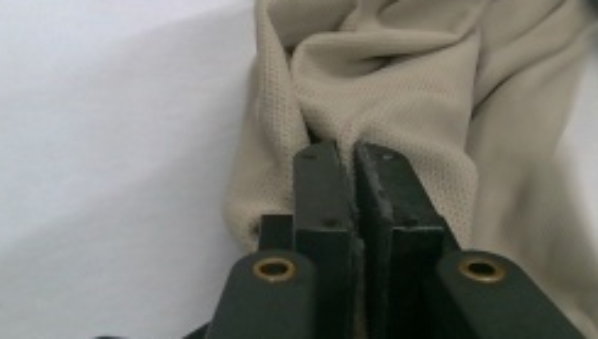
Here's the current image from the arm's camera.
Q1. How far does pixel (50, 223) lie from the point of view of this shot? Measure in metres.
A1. 0.140 m.

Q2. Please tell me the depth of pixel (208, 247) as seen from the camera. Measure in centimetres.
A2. 15.2 cm.

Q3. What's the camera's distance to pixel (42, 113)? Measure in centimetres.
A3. 15.7 cm.

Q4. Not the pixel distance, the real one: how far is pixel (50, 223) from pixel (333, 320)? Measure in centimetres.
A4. 9.4 cm.

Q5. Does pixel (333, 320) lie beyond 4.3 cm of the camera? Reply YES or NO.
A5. YES.

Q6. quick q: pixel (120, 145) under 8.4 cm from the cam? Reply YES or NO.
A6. NO.

